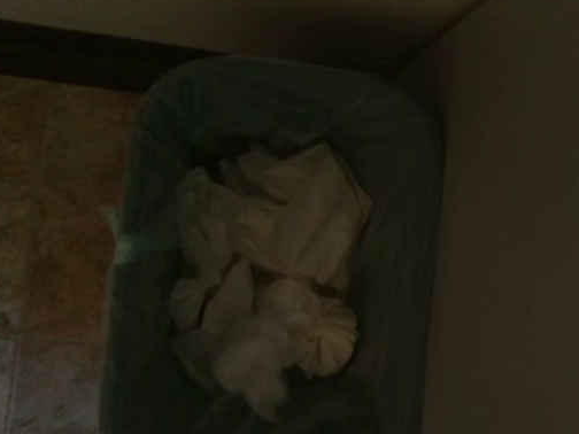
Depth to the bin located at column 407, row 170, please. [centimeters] Roughly 68.4 cm.
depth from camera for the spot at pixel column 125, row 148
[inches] Roughly 39.2 in.
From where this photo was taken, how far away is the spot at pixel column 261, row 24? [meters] Roughly 0.756 m.
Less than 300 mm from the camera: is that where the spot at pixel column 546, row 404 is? No.
